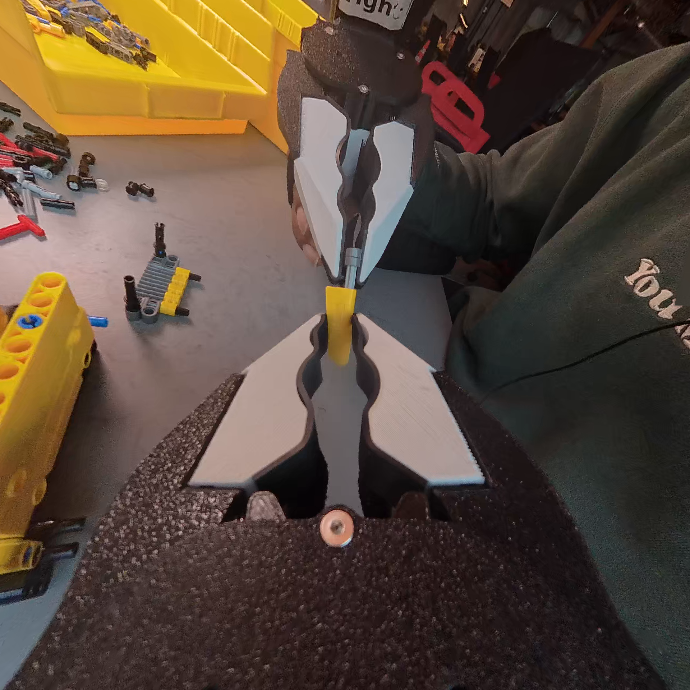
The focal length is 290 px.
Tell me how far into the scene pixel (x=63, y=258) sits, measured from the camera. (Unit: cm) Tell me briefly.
Somewhere near 17.3 centimeters.

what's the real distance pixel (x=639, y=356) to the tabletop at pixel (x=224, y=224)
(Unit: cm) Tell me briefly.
Straight line: 30.8 centimeters.

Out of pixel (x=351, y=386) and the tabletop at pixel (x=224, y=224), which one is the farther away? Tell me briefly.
My answer is the tabletop at pixel (x=224, y=224).

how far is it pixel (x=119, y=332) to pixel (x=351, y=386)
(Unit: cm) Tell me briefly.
Around 14.6 centimeters, point to point.

